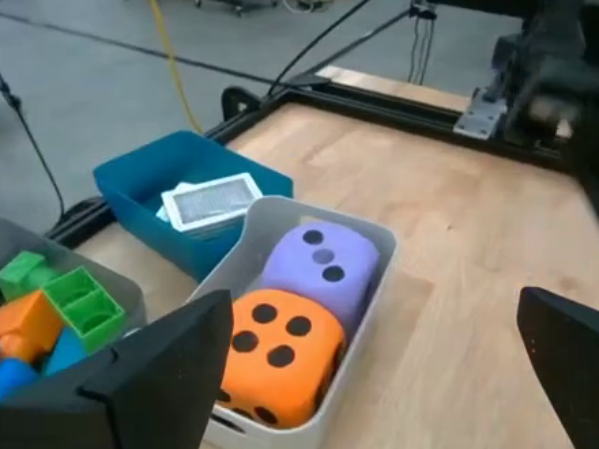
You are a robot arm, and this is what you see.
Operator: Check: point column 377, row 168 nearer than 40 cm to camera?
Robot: no
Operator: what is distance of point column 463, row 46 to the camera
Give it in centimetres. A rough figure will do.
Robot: 343 cm
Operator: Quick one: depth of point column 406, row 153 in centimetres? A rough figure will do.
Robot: 62 cm
